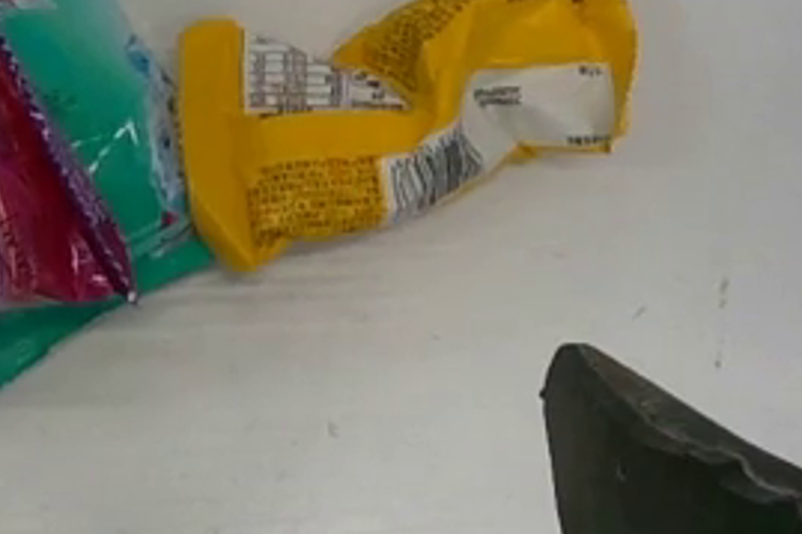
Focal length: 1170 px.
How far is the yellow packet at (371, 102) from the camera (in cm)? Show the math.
True size ≈ 11.4 cm
Endpoints: (186, 157), (632, 26)
Size in pixels = √((632 - 186)² + (157 - 26)²) = 465 px
Depth = focal length · true size / size in pixels = 1170 · 11.4 / 465 = 28.7 cm
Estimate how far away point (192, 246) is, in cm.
27.9
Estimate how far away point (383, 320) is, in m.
0.302
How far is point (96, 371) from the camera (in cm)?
29.4
